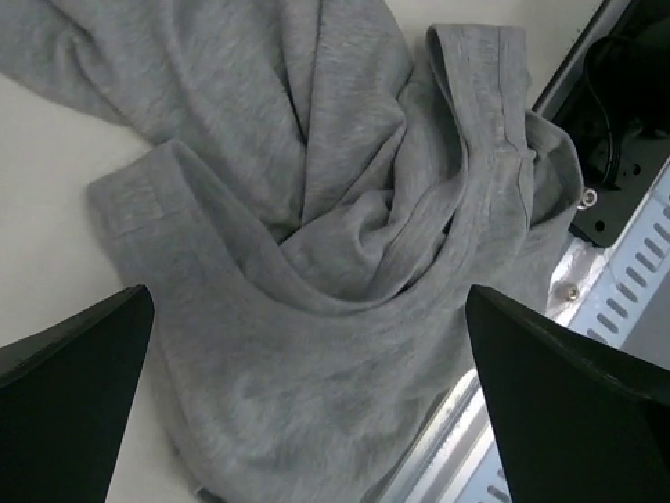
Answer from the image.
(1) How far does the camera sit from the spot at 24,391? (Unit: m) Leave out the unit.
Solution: 0.085
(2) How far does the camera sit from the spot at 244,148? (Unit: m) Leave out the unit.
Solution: 0.255
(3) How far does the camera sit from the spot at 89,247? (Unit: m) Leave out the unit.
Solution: 0.251
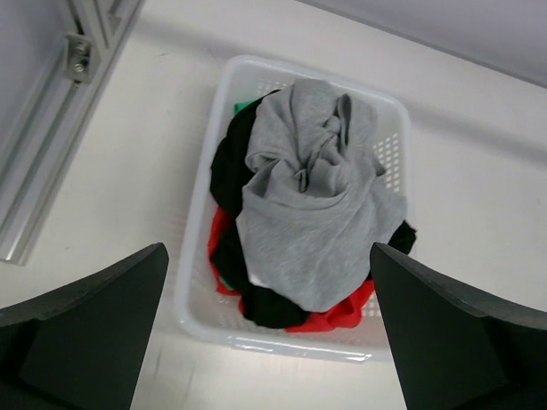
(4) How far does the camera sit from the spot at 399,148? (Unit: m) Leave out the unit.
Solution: 0.478
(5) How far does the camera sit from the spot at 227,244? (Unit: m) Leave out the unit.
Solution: 0.392
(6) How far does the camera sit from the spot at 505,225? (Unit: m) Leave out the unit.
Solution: 0.599
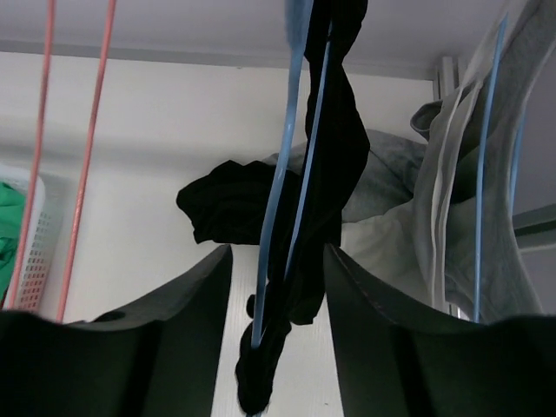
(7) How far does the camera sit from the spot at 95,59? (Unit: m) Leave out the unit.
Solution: 0.592
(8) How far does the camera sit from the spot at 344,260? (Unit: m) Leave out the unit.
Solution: 0.122
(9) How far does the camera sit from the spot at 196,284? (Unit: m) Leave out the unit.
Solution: 0.098
